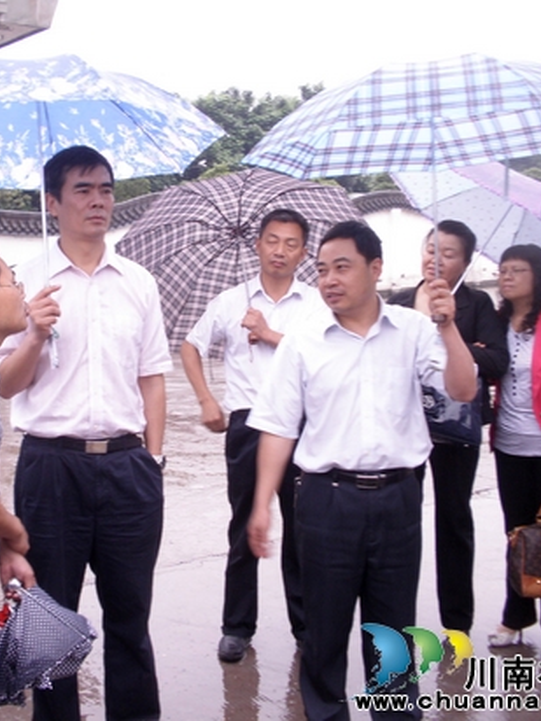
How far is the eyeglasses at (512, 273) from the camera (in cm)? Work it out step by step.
Edge pixels: (498, 271), (530, 274)
Real span ~ 12.3 cm
Span in pixels = sqrt((530 - 498)**2 + (274 - 271)**2) = 32 px
Focal length ~ 1030 px
Distance = focal length * real span / span in pixels = 1030 * 12.3 / 32 = 395.9 cm
